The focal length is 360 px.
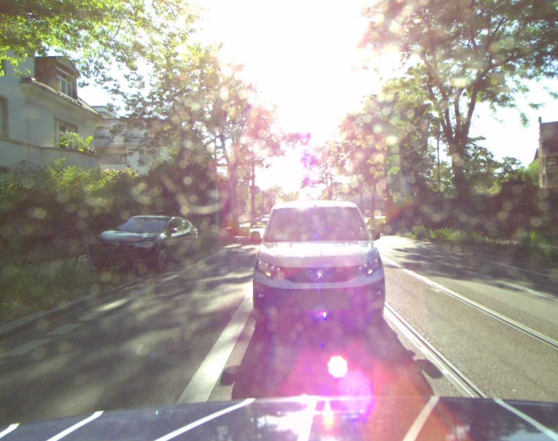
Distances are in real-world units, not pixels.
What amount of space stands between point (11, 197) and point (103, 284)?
6.21 m

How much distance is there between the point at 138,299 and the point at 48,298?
1.57 metres

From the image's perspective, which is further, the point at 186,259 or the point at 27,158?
the point at 27,158

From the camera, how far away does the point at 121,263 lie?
32.8ft

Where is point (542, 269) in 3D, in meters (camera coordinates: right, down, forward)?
(7.27, 1.35, 9.14)

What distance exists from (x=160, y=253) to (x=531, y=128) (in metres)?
16.9

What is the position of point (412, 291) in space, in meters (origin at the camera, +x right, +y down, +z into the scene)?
(2.84, 1.49, 7.26)

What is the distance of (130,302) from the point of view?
768 cm

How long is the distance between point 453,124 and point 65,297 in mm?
14111

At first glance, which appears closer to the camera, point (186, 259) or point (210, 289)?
point (210, 289)

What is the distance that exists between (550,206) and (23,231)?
1910cm

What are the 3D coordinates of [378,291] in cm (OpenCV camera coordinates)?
(127, 89, 438)

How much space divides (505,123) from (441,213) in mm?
8350

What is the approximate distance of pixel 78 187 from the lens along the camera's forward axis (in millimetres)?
19100

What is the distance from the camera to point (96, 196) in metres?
16.0

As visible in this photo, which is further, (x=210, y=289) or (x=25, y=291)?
(x=210, y=289)

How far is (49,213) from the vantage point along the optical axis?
1448 cm

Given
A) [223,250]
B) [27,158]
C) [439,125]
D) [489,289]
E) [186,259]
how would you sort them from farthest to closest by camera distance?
[27,158] > [223,250] > [439,125] > [186,259] > [489,289]

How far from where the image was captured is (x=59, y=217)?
14.0m

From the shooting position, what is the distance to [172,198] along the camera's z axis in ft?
93.1

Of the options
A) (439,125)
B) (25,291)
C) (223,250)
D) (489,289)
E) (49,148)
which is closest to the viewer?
(25,291)

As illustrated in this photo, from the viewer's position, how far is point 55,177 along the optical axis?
18680 millimetres

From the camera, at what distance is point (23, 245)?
11.6 m
